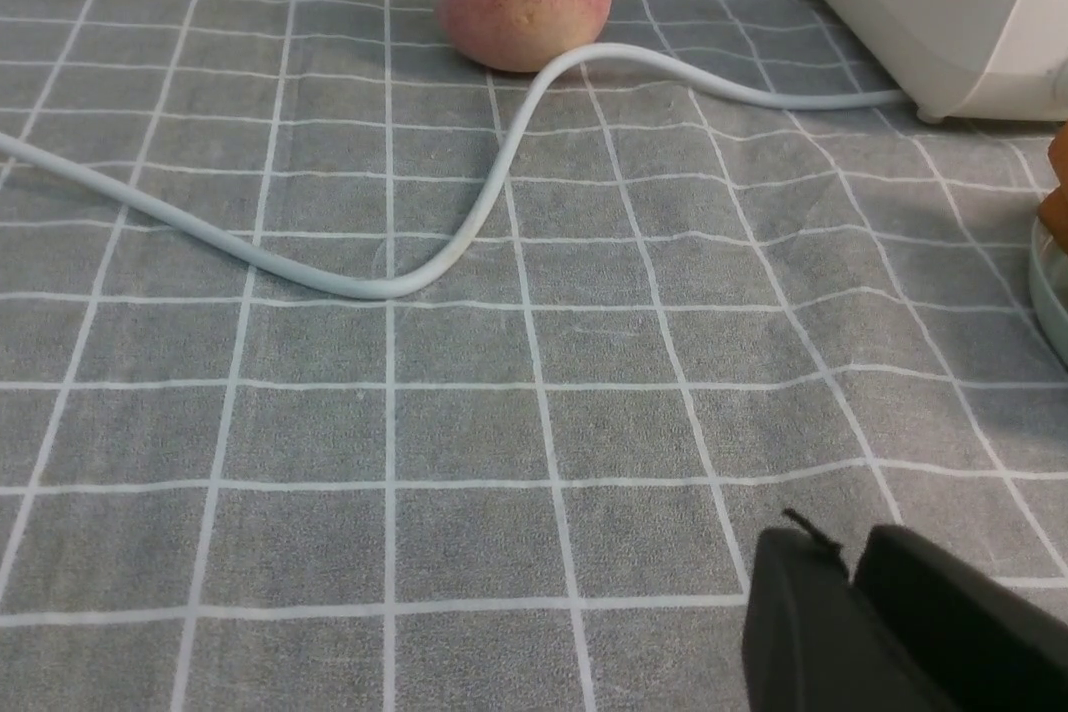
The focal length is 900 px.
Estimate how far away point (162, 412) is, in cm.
25.3
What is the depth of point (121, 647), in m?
0.203
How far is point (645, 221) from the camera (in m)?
0.359
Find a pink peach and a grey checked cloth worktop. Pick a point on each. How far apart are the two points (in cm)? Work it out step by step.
Pink peach: at (523, 27), depth ≈ 38.9 cm
Grey checked cloth worktop: at (242, 411), depth ≈ 25.8 cm
Difference in the image plane ≈ 18.0 cm
Depth difference = 38.9 - 25.8 = 13.1 cm
Total distance = √(difference in the image plane² + depth difference²) = √(18.0² + 13.1²) = 22.3 cm
